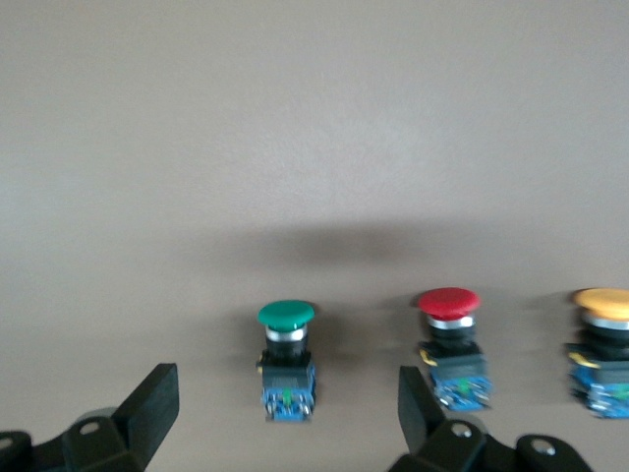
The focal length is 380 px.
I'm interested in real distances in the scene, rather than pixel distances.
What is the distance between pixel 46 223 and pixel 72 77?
0.362ft

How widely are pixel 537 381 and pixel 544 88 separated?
0.673 feet

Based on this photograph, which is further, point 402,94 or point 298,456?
point 298,456

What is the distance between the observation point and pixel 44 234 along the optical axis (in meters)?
0.288

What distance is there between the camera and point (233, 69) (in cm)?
26.5

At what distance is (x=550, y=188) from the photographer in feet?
0.851

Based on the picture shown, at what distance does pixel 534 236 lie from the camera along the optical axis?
0.864 feet

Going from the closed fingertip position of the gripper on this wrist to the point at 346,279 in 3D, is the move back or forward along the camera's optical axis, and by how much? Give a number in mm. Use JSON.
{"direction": "forward", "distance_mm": 112}

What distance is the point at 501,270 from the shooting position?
10.52 inches

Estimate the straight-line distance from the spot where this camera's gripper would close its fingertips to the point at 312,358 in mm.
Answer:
116

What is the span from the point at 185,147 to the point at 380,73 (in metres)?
0.147

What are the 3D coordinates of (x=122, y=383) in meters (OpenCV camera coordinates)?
(-0.153, 0.115, 0.296)

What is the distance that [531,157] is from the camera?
0.258 m

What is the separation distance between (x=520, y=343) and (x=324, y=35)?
257 millimetres

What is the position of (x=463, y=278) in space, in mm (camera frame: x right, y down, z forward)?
(104, 29, 270)

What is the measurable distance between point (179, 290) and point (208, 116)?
13.0cm

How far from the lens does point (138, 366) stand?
0.964ft

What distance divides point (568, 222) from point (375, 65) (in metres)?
0.171

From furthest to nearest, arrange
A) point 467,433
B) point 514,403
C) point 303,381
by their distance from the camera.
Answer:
point 514,403 → point 303,381 → point 467,433

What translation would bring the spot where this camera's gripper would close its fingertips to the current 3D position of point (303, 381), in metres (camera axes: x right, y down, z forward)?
(0.002, 0.037, 0.091)

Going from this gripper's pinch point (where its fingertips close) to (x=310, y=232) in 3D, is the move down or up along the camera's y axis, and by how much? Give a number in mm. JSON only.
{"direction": "up", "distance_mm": 63}

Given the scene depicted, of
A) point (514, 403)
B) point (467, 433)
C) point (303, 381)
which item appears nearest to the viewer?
point (467, 433)

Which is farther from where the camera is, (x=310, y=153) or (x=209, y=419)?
(x=209, y=419)

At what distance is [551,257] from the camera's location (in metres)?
0.264

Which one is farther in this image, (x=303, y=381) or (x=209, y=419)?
(x=209, y=419)

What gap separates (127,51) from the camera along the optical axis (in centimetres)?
26.9

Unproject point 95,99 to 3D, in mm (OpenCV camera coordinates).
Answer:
(-161, -100, 274)
